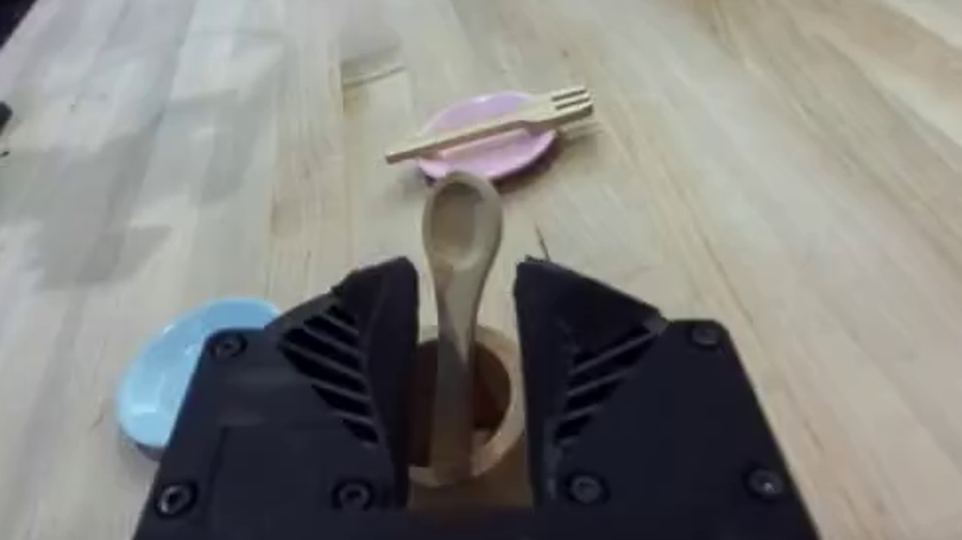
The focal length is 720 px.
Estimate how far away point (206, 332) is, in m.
0.333
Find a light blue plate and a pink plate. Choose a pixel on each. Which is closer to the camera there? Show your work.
Light blue plate: pixel (162, 369), depth: about 32.2 cm
Pink plate: pixel (503, 154), depth: about 38.0 cm
Compare the depths: 32.2 < 38.0
Closer to the camera: light blue plate
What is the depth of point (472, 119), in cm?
41.1
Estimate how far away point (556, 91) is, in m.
0.392
